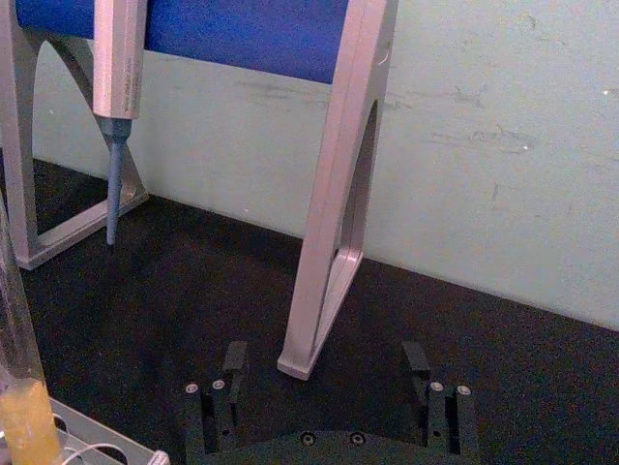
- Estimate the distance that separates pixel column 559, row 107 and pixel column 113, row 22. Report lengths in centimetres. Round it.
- 32 centimetres.
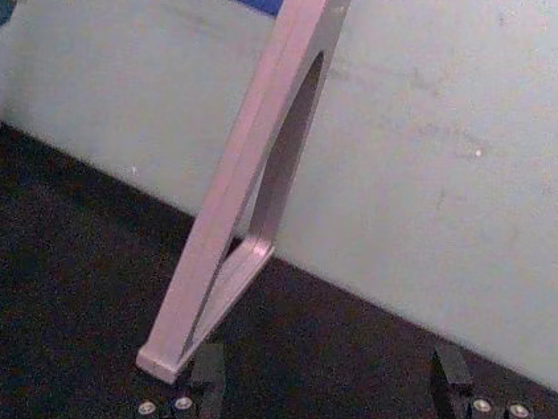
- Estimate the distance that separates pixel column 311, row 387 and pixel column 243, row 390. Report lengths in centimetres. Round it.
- 5 centimetres.
